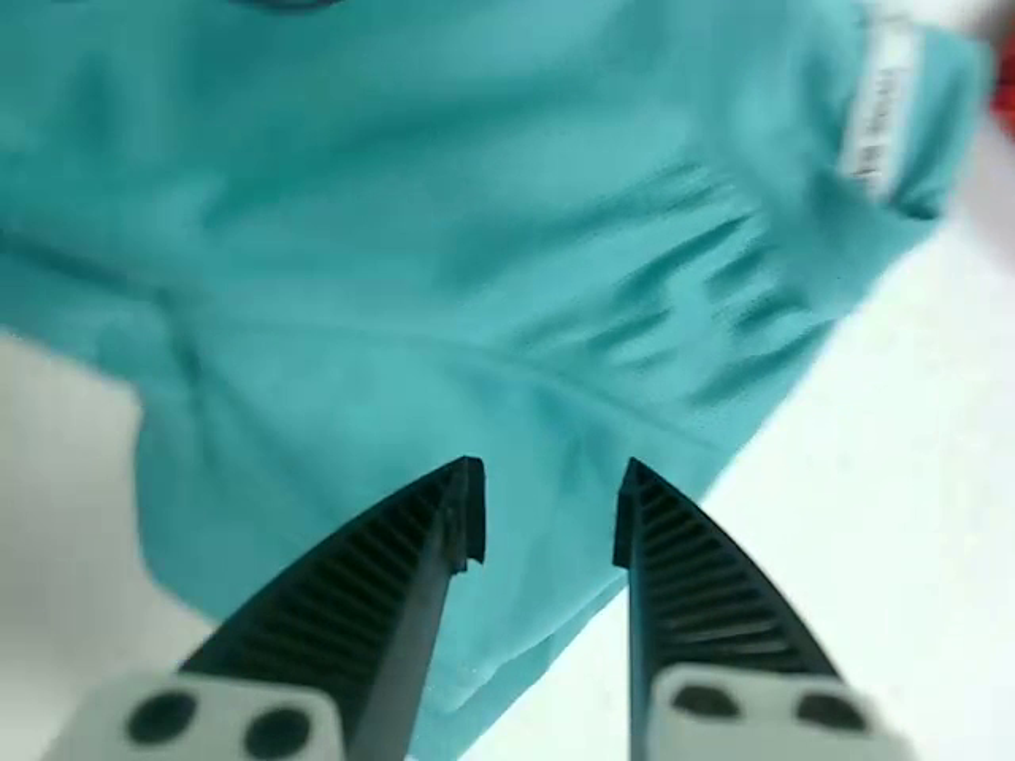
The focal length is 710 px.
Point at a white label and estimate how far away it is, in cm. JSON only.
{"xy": [876, 130], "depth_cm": 17.4}
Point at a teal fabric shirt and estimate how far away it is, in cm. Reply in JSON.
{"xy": [375, 241], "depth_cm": 17.5}
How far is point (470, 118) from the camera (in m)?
0.170
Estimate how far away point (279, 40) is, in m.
0.165
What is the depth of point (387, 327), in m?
0.180
